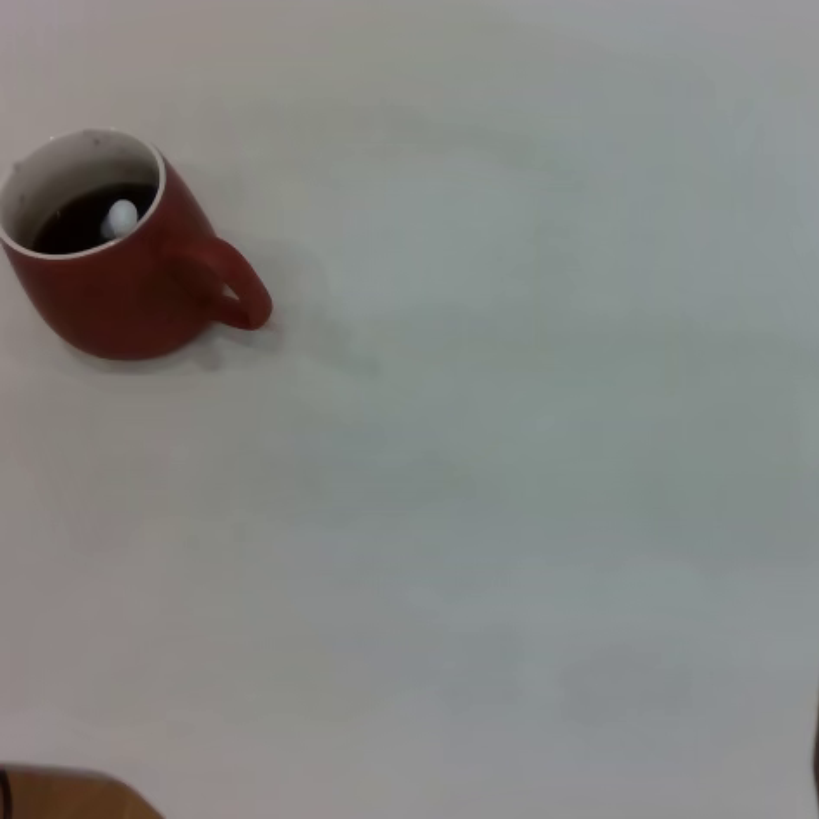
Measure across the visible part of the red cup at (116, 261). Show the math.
Physical span: about 9.8 cm
Edges: (44, 319), (194, 200)
Span in the image = sqrt((194 - 44)^2 + (319 - 200)^2) = 191 px
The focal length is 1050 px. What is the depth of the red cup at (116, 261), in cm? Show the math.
Depth = focal length * physical span / span in the image = 1050 * 9.8 / 191 = 53.9 cm
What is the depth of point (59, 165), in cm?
53.7
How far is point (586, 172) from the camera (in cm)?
61.9
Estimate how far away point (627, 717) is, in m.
0.467
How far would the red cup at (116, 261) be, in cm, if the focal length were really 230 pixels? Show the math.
Depth = focal length * physical span / span in the image = 230 * 9.8 / 191 = 11.8 cm
